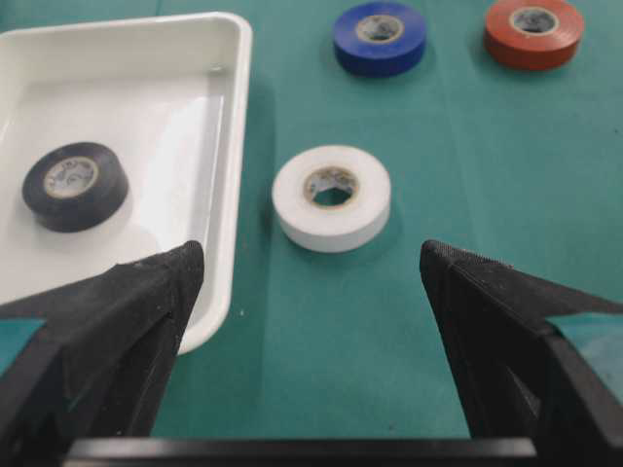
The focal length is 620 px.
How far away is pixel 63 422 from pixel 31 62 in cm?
48.3

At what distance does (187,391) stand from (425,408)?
0.427 feet

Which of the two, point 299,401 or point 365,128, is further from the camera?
point 365,128

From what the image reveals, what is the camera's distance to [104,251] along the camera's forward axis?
406 millimetres

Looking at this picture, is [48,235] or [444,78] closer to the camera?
[48,235]

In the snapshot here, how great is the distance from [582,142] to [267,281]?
238 mm

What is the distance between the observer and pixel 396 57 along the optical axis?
472 mm

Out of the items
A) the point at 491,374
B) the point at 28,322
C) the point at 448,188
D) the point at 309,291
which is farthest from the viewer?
the point at 448,188

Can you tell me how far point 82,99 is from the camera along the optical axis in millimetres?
501

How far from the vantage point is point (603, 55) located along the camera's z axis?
47.8cm

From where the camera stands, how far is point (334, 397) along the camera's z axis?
1.096 feet

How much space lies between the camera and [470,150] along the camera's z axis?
431 millimetres

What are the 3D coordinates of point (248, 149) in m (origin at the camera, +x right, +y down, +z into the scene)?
(-0.039, -0.058, 0.453)

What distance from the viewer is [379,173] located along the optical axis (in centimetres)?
39.9

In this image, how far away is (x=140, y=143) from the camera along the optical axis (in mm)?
465

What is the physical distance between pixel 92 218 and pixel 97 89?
0.480 ft

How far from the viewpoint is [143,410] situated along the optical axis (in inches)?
5.00

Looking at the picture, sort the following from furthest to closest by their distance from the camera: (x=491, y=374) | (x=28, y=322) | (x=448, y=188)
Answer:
(x=448, y=188), (x=491, y=374), (x=28, y=322)

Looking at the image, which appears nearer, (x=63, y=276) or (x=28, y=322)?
(x=28, y=322)

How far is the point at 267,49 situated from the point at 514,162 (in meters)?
0.227

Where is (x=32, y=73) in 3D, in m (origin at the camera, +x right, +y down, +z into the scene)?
(-0.223, -0.128, 0.510)

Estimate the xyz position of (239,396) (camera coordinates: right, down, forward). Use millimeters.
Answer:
(-34, 92, 340)

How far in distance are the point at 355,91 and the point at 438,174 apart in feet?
0.340
